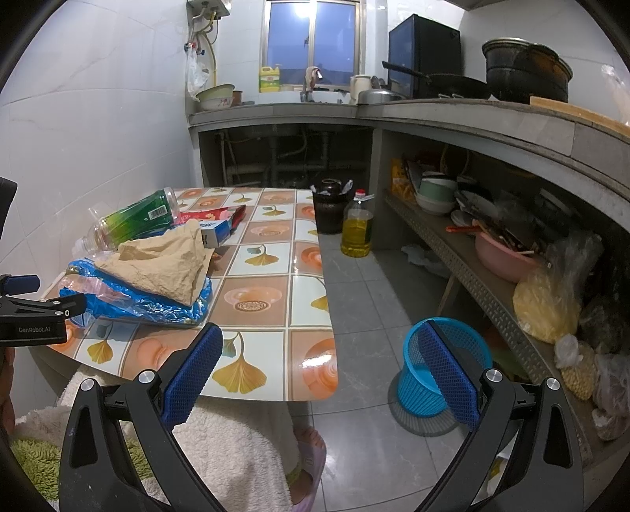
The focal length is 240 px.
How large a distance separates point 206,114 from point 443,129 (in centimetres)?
114.9

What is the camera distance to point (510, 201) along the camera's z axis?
63.7cm

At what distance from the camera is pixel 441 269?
1.10 meters

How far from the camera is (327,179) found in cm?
156.9

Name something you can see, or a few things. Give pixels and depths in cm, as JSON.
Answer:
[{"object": "dark jar", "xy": [329, 209], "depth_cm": 137.2}, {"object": "pink basin", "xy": [502, 256], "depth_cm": 48.3}]

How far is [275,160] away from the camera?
1508mm

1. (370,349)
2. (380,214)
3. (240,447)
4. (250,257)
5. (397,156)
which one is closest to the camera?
(240,447)

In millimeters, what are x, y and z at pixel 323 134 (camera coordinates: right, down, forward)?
(12, -789, 1372)

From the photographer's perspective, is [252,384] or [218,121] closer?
[252,384]

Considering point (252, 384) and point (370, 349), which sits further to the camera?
point (370, 349)

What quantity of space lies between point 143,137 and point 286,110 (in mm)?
724

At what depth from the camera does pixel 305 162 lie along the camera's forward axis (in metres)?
1.52

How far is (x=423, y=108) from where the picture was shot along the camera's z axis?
54.9 centimetres

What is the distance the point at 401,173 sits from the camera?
1048mm

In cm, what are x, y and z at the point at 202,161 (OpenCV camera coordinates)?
(-70.0, -57.8, 121.2)

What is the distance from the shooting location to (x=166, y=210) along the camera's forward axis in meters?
0.35

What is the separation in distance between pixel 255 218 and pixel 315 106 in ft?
3.01

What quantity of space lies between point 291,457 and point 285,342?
0.25 m
